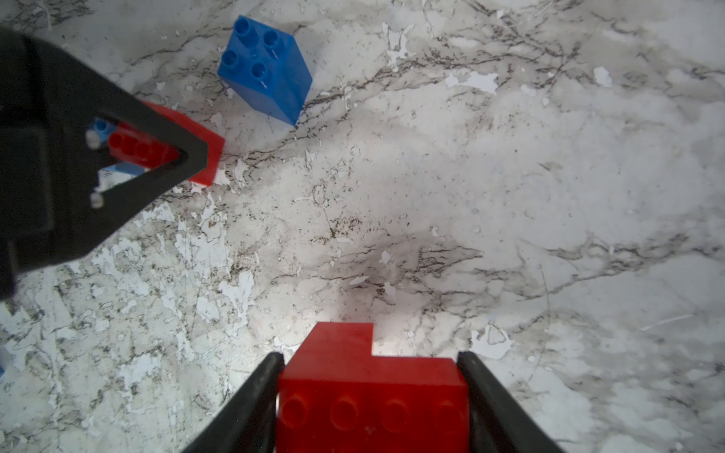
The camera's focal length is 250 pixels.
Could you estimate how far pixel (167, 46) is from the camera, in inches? 6.8 inches
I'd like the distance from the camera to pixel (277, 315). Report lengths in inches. 6.5 inches
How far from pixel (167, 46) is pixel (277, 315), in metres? 0.187 metres
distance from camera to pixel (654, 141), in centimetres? 15.6 centimetres
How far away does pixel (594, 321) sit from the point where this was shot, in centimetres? 15.5 centimetres
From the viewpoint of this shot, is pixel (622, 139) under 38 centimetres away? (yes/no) yes
